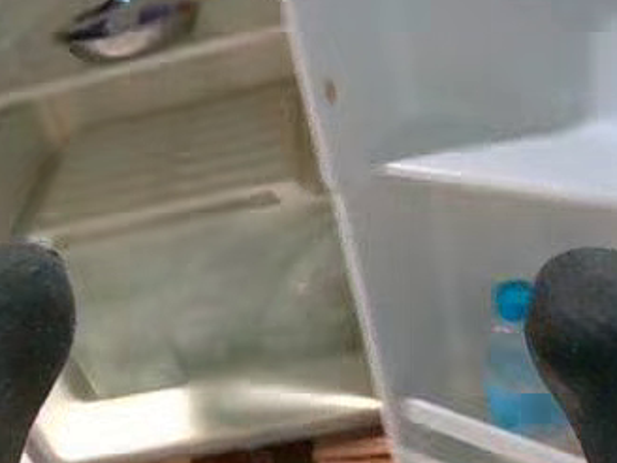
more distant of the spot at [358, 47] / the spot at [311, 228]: The spot at [311, 228].
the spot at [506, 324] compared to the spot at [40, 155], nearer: The spot at [506, 324].
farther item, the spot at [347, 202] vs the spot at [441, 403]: The spot at [441, 403].
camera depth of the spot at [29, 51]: 71.0 centimetres.
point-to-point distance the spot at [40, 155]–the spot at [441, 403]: 61.0 centimetres.
